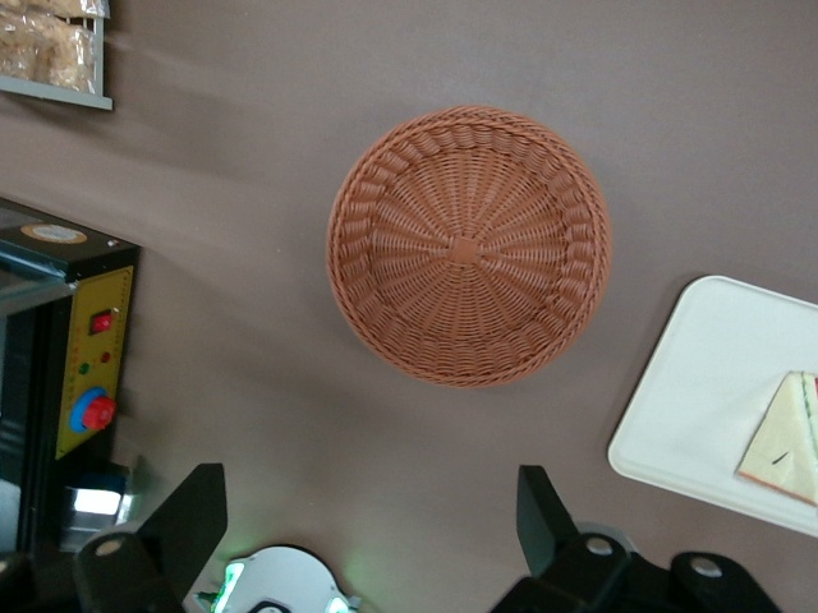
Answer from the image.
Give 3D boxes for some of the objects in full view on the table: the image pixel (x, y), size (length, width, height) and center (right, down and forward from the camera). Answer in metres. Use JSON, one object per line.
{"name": "round brown wicker basket", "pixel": [469, 245], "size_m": [0.285, 0.281, 0.062], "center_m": [0.061, -0.058, 0.541]}

